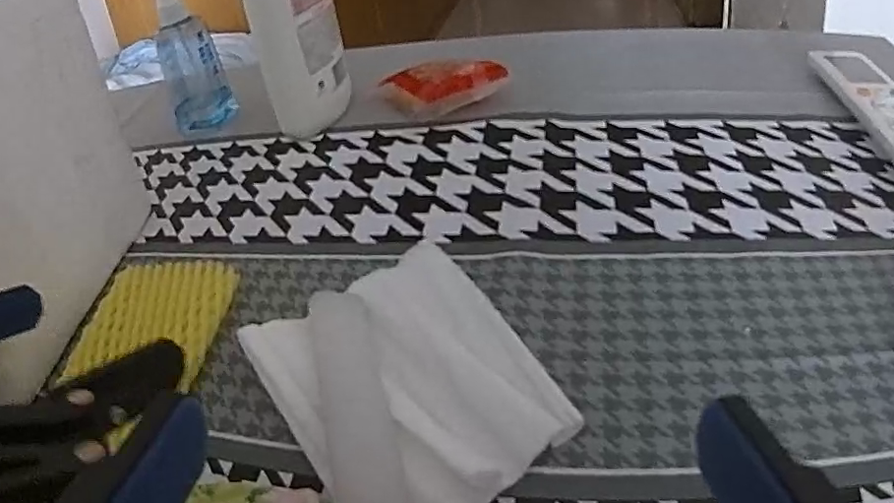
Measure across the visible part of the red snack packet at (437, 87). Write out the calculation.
Physical size ≈ 7.8 cm
Endpoints: (392, 103), (504, 65)
Size in pixels = sqrt((504 - 392)^2 + (103 - 65)^2) = 118 px
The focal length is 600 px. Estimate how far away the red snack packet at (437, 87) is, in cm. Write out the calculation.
Distance from the camera = focal length * physical size / size in pixels = 600 * 7.8 / 118 = 39.7 cm
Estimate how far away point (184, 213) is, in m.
0.337
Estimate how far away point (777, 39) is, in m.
0.431
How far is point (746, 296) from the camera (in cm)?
21.7
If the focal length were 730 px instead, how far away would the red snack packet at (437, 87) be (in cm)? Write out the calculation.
Distance from the camera = focal length * physical size / size in pixels = 730 * 7.8 / 118 = 48.3 cm
